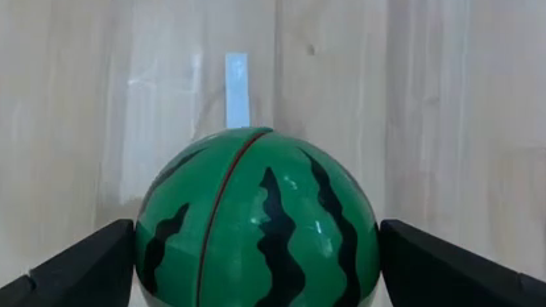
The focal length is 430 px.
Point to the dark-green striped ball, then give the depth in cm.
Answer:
[257, 248], 8.4 cm

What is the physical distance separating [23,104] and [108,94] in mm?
34

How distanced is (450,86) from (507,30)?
34 millimetres

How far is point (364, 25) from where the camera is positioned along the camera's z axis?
18.2cm

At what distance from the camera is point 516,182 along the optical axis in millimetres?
189

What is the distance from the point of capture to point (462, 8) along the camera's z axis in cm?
18.9

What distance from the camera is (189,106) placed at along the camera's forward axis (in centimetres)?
16.9

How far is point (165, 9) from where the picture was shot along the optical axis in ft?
0.555

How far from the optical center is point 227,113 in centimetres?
17.1

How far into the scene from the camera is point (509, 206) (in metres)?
0.188

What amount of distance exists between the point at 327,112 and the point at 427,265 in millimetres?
97

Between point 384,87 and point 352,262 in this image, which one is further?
point 384,87

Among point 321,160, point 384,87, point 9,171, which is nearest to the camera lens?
point 321,160

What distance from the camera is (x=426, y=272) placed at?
0.089 metres

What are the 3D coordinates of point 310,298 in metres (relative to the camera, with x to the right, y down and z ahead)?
(0.007, 0.029, 0.086)

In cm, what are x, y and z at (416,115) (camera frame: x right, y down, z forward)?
(5.8, -1.5, 18.3)

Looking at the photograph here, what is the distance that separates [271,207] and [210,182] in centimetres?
1.4

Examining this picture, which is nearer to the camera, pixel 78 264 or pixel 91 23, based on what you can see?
pixel 78 264
